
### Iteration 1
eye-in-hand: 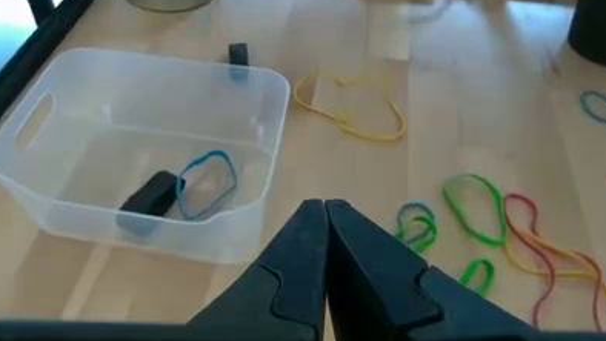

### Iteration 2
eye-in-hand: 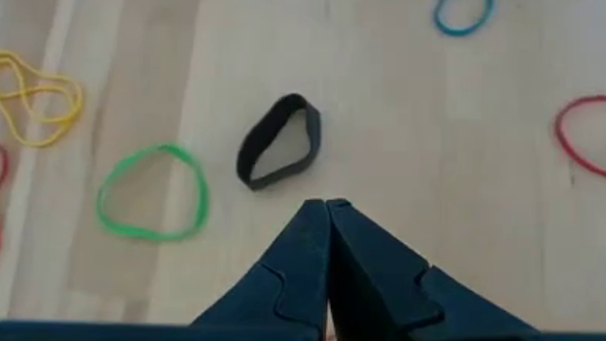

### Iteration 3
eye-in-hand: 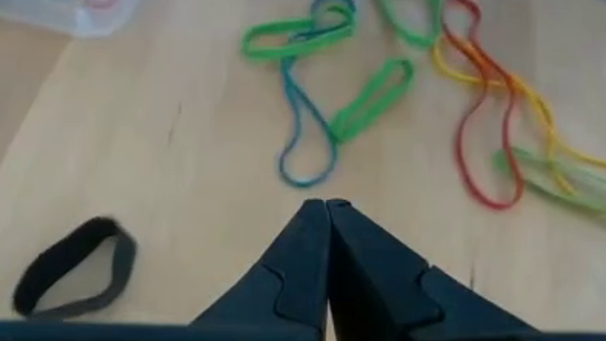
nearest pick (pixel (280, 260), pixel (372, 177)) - pixel (280, 260)
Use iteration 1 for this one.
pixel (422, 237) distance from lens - 398 mm
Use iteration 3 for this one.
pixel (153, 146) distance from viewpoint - 251 mm
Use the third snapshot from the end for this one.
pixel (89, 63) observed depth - 397 mm
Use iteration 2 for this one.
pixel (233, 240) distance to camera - 255 mm
